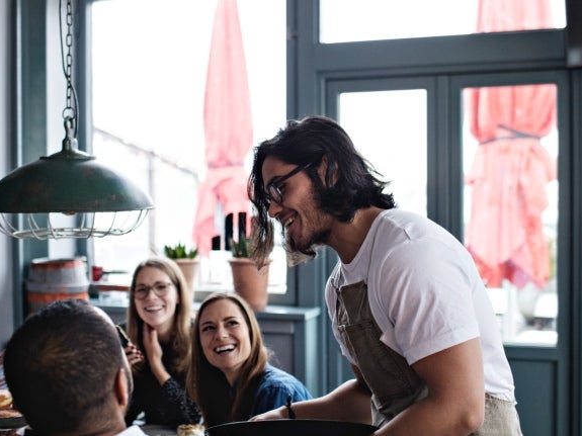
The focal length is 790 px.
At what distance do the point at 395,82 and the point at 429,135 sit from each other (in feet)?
1.00

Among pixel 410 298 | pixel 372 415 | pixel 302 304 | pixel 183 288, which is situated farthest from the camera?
pixel 302 304

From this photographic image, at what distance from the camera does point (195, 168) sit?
13.9 ft

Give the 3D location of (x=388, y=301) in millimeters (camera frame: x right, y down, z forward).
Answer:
(201, 173, 1637)

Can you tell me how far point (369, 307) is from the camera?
70.0 inches

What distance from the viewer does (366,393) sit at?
2071 millimetres

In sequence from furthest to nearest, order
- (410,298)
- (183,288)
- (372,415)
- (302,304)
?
1. (302,304)
2. (183,288)
3. (372,415)
4. (410,298)

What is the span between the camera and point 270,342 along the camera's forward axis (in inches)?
151

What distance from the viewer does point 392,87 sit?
3.82 m

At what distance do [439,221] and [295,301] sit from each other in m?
0.83

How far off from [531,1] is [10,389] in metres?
3.02

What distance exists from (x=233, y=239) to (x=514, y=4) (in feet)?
5.84

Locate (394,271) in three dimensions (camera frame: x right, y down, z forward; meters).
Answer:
(0.21, 0.11, 1.60)

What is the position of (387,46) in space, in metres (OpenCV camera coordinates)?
(0.46, -0.82, 3.77)

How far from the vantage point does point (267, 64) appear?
13.4 ft

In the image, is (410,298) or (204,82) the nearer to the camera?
(410,298)

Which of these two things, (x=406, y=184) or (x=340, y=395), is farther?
(x=406, y=184)

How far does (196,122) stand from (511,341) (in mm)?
1961

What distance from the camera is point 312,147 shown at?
181 centimetres

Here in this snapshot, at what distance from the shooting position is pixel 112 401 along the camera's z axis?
141 centimetres

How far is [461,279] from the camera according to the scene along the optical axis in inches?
62.9

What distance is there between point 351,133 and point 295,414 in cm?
212
